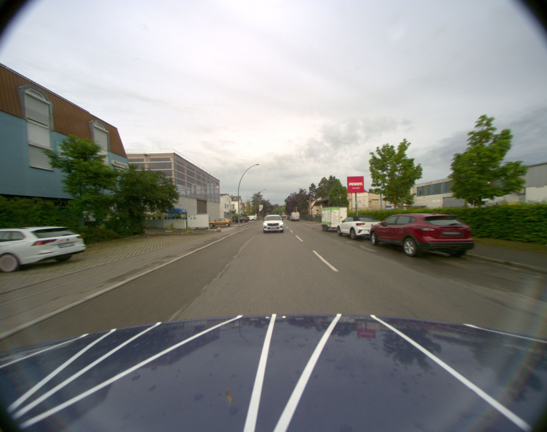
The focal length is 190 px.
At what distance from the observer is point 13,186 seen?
11580 mm

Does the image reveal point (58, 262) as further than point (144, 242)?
No

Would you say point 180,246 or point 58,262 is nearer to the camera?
point 58,262

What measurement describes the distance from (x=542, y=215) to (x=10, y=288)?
54.9 feet

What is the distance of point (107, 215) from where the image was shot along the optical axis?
13741mm

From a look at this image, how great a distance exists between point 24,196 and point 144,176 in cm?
700

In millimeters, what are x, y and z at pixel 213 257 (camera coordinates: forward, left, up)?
(8232, 2619, -1688)

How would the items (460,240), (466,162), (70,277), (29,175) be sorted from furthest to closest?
(29,175) > (466,162) > (460,240) > (70,277)

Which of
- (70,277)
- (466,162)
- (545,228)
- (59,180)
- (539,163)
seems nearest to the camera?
(70,277)

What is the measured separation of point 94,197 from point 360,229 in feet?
54.0

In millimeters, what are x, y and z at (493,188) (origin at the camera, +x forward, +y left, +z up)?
(9199, -10464, 1406)

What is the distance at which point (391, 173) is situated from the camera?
50.5 ft

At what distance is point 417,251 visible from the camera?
668 centimetres

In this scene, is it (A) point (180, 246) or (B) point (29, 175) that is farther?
(B) point (29, 175)

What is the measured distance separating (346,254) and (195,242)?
974 centimetres

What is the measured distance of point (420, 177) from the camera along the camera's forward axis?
15843mm

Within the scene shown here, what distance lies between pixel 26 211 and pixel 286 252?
44.4ft

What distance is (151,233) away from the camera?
59.2 feet

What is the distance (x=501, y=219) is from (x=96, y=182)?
838 inches

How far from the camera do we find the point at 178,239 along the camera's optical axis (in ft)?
48.6

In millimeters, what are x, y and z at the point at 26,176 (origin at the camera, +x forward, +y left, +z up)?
(12212, 15761, 2675)

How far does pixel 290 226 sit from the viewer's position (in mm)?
27453

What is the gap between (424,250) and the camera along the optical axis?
21.2ft
